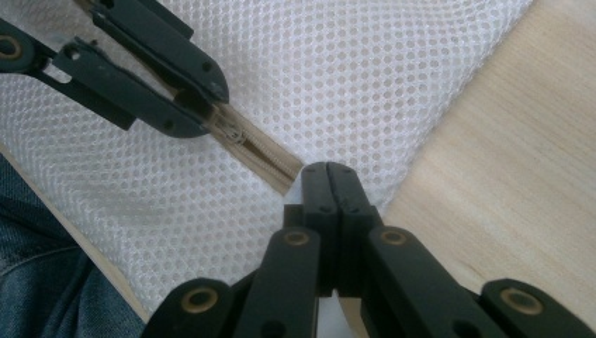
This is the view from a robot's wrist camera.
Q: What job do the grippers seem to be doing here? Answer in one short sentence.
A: They seem to be working on the zipper of a white mesh item.
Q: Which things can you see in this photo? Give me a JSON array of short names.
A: ["black gripper in the foreground", "second black gripper", "white mesh fabric", "beige zipper strip", "light wooden surface", "blue denim"]
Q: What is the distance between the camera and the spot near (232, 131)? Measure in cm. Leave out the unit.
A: 11.6
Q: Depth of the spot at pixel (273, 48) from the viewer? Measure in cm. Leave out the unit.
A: 12.2
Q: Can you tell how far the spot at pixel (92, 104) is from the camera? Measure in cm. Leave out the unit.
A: 8.4
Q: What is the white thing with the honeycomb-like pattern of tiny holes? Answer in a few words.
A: White mesh fabric, perhaps a bag
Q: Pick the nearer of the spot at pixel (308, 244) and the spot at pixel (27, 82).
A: spot at pixel (308, 244)
